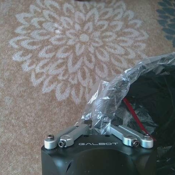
- Please report the distance between the lens and the spot at pixel (32,158). Answer in inches. No need to be exact. Return JSON.
- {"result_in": 14}
- The spot at pixel (36,38) and the spot at pixel (66,55): distance in inches? No need to be exact. Return JSON.
- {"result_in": 4}
- If I drew a straight line from the spot at pixel (7,128) to the spot at pixel (77,5), how long would it be in inches? No need to be exact. Return JSON.
- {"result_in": 17}
- Which is farther away in this picture, the spot at pixel (7,128) or the spot at pixel (66,55)? Return JSON.
- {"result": "spot at pixel (66,55)"}
- distance the spot at pixel (2,25) and the spot at pixel (32,158)
Answer in inches. No need to be exact. Return JSON.
- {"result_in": 16}
- What's the z-distance of the spot at pixel (36,38) from the camera in inches? No need to be exact. Return JSON.
- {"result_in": 17}
- Taking the spot at pixel (30,101) as the closer one, how much farther is the spot at pixel (77,5) in inches? No need to be exact. Return JSON.
- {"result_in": 4}
- Give me the range from the camera to the spot at pixel (2,25). Answer in inches. No need to be exact. Return JSON.
- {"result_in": 17}
